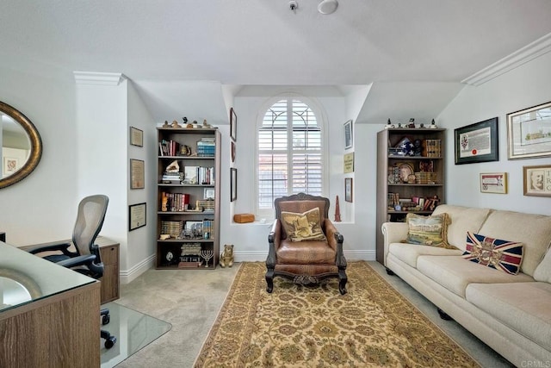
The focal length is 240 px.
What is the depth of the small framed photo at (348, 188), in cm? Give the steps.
Edges: (348, 177), (348, 202)
Real size ~ 40.3 cm
Size in pixels = 202 - 177 = 25 px
Distance from the camera = focal length * real size / size in pixels = 240 * 40.3 / 25 = 386.9 cm
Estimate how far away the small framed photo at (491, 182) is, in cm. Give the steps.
Edges: (479, 183), (507, 183)
Real size ~ 32.1 cm
Size in pixels = 507 - 479 = 28 px
Distance from the camera = focal length * real size / size in pixels = 240 * 32.1 / 28 = 275.1 cm
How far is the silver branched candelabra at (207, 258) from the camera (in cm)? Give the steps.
Edges: (207, 249), (207, 267)
Real size ~ 25.6 cm
Size in pixels = 267 - 249 = 18 px
Distance from the camera = focal length * real size / size in pixels = 240 * 25.6 / 18 = 341.3 cm
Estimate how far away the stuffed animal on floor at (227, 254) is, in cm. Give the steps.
Edges: (226, 244), (226, 267)
Real size ~ 32.9 cm
Size in pixels = 267 - 244 = 23 px
Distance from the camera = focal length * real size / size in pixels = 240 * 32.9 / 23 = 343.3 cm
